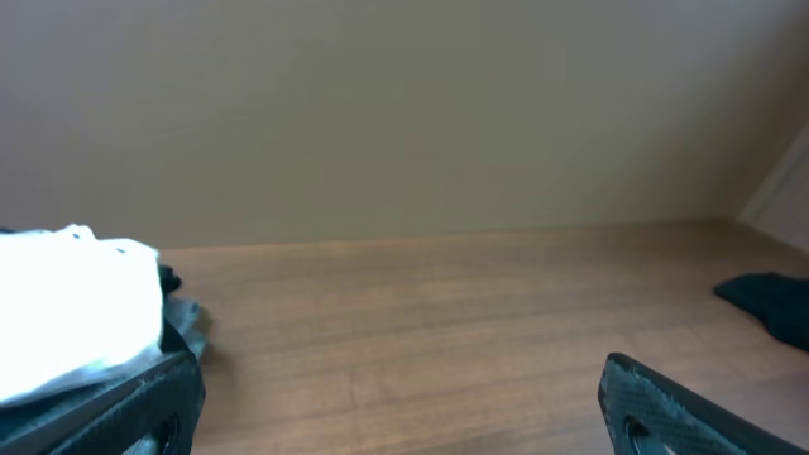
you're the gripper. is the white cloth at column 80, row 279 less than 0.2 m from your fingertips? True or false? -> false
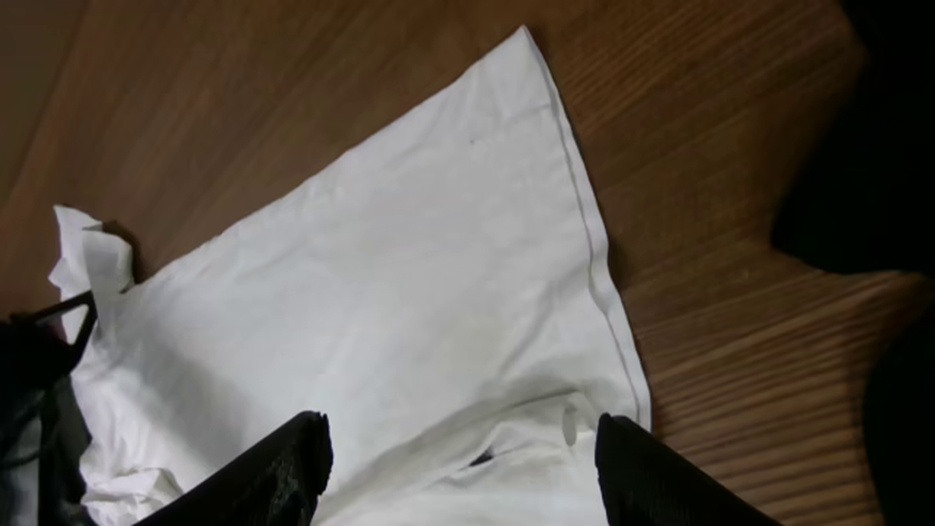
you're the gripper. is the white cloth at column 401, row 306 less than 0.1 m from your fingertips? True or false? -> false
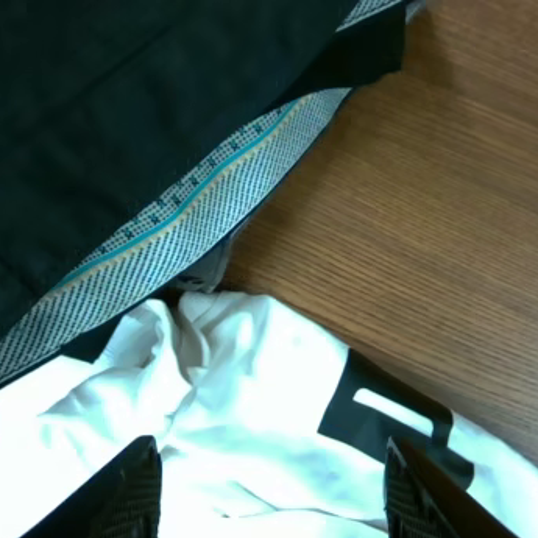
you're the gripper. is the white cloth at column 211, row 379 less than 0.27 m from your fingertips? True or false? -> true
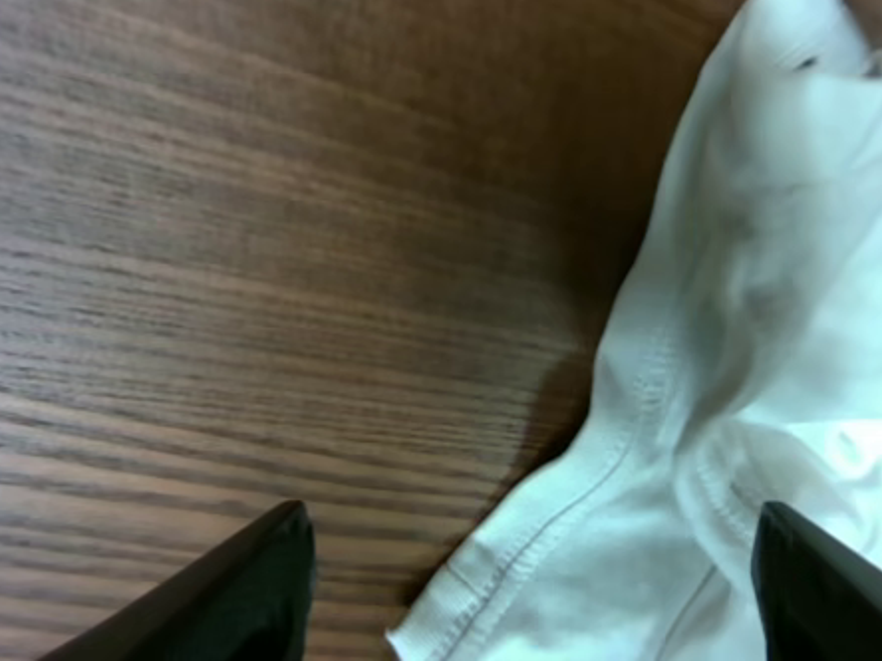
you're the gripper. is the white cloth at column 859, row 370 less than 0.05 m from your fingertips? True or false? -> false
